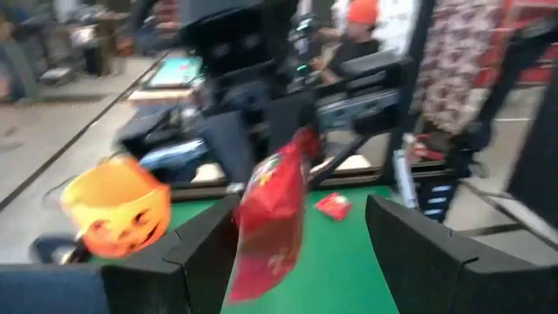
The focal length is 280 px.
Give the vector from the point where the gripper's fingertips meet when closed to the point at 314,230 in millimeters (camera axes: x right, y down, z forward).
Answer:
(64, 138, 514)

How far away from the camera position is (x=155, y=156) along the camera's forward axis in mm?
187

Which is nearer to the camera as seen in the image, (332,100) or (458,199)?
(332,100)

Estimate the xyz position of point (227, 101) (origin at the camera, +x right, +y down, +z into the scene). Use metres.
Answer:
(-0.034, -0.037, 0.178)

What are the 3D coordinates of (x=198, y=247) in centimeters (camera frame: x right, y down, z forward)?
(-1.9, 2.0, 6.5)

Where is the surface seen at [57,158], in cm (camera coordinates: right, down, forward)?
(-212.2, -1.1, 264.9)

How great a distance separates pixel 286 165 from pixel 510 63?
85.3cm

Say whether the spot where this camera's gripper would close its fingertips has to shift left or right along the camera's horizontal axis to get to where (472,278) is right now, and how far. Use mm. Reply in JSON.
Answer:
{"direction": "right", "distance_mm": 28}

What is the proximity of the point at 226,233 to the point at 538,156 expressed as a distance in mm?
2540

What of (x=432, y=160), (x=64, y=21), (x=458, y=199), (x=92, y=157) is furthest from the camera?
(x=64, y=21)

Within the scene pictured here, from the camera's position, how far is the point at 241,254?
0.333 feet

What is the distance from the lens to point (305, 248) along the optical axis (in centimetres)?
57.8

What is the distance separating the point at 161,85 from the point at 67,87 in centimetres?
400.2

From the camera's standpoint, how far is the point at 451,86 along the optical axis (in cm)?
254.6

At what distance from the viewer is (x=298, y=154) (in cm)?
11.9

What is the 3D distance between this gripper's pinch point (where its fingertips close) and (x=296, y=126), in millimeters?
64

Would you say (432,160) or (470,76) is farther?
(470,76)

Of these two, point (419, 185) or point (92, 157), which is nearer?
point (419, 185)

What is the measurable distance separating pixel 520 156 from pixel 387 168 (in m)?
1.95

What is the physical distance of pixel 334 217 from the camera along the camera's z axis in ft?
2.16

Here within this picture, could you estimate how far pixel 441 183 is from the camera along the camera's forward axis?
826 mm

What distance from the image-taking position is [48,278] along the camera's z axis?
0.114ft

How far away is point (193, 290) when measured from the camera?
63mm

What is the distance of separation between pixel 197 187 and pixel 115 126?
10.293ft

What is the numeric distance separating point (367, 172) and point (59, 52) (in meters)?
5.58

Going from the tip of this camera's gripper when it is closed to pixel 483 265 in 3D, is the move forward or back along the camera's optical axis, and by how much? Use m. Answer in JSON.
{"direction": "back", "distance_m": 0.052}

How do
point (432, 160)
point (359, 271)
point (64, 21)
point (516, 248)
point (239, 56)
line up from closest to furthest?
point (239, 56) < point (359, 271) < point (432, 160) < point (516, 248) < point (64, 21)
